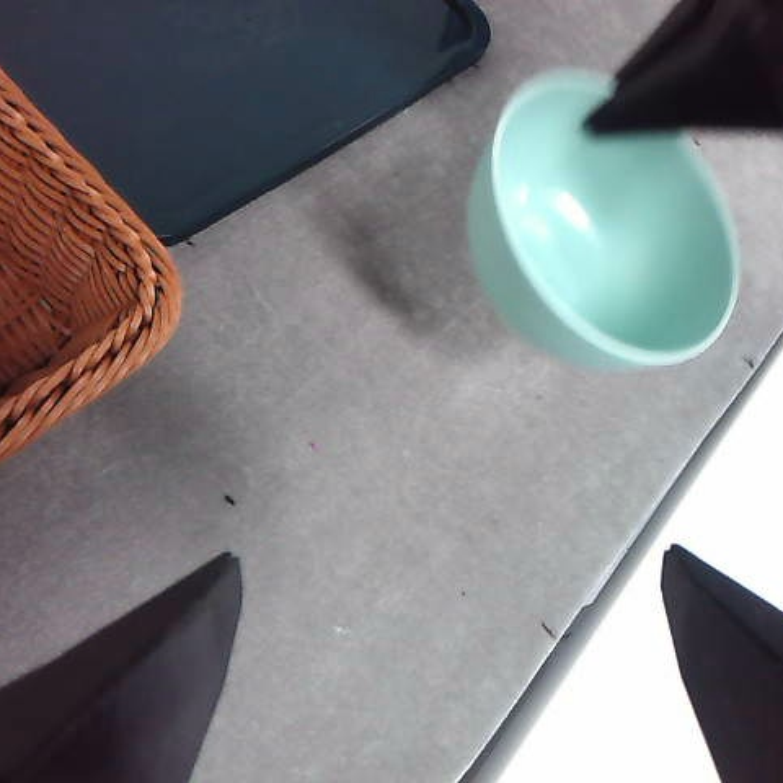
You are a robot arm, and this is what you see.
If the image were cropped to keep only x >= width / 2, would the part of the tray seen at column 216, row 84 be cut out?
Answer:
Yes
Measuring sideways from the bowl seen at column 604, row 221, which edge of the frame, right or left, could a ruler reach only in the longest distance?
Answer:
Left
